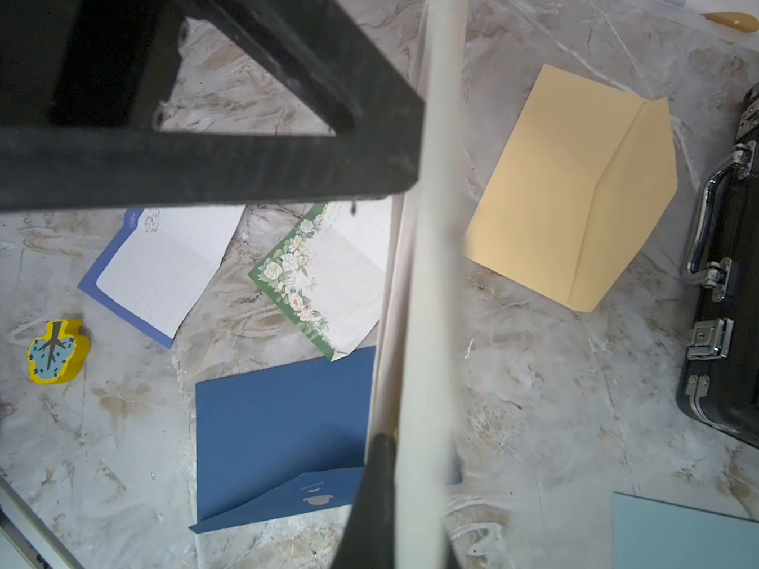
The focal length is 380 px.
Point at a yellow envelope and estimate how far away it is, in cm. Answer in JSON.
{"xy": [581, 188], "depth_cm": 36.0}
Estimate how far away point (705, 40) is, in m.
0.398
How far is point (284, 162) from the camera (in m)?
0.061
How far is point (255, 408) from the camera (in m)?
0.335
